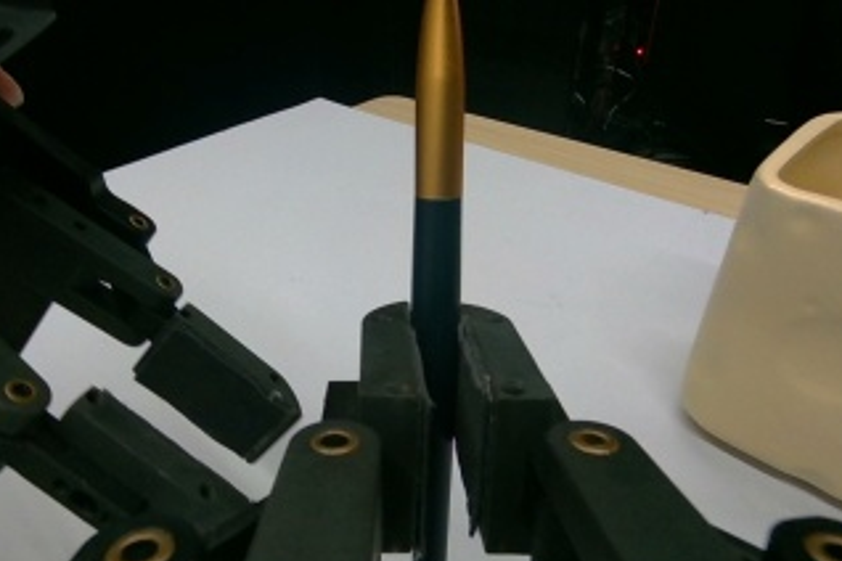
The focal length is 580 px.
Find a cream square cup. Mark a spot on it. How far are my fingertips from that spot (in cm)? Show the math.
Where the fingertips would meet: at (428, 350), depth ≈ 11.2 cm
Cream square cup: at (814, 377), depth ≈ 18.5 cm
Ahead = object depth − fingertip depth = 18.5 − 11.2 = 7.3 cm
Right of the fingertips ≈ 13.1 cm
Down from the fingertips ≈ 1.3 cm
Distance = √(ahead² + right² + down²) = √(7.3² + 13.1² + 1.3²) = 15.1 cm
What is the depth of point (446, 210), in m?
0.087
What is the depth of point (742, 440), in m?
0.218
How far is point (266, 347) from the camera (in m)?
0.297
